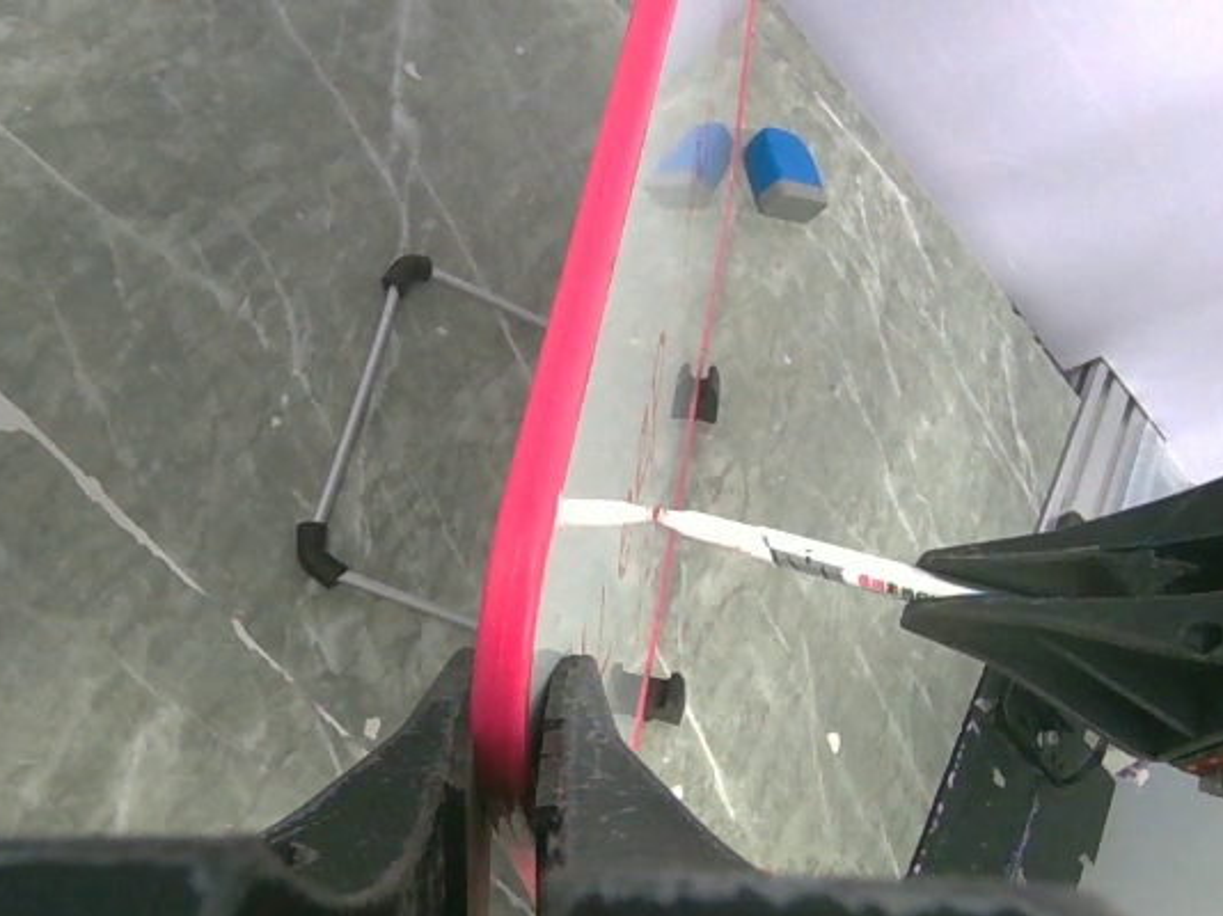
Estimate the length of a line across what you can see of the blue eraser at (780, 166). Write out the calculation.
Physical span ≈ 5.7 cm
Edge pixels: (769, 127), (797, 221)
Apparent span = √((797 − 769)² + (221 − 127)²) = 98 px
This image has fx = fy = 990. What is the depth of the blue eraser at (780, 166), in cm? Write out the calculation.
Depth = focal length × physical span / apparent span = 990 × 5.7 / 98 = 57.6 cm
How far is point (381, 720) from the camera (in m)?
0.354
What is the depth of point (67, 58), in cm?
35.9
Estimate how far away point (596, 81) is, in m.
0.526
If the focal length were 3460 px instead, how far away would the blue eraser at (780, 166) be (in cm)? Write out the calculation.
Depth = focal length × physical span / apparent span = 3460 × 5.7 / 98 = 201.2 cm
